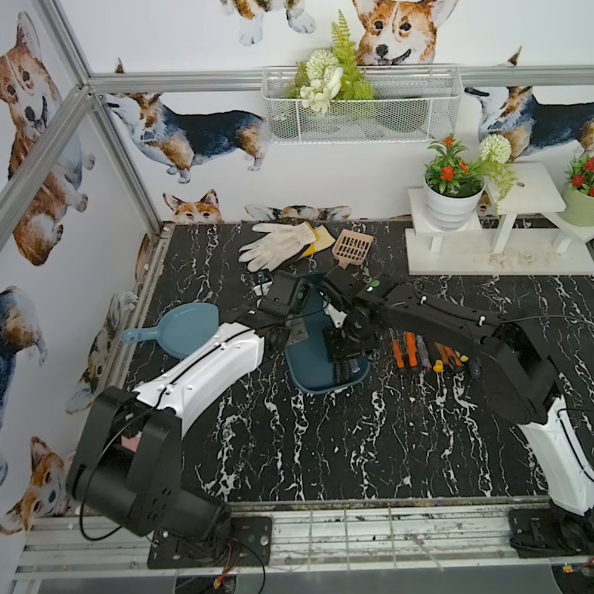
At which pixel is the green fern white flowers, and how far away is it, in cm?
(335, 73), 79.5 cm
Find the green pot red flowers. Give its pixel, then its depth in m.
(588, 193), 0.942 m
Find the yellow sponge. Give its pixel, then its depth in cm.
(323, 237), 118.7 cm
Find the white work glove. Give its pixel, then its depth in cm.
(280, 241), 117.5 cm
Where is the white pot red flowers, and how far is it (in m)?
(454, 185), 0.894 m
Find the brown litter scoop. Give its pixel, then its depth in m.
(354, 248), 1.182 m
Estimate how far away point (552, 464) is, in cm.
62.3
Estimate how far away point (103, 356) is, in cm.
101.3
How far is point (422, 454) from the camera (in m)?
0.845
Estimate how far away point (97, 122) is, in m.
0.981
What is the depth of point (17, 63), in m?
0.757
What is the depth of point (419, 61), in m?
0.943
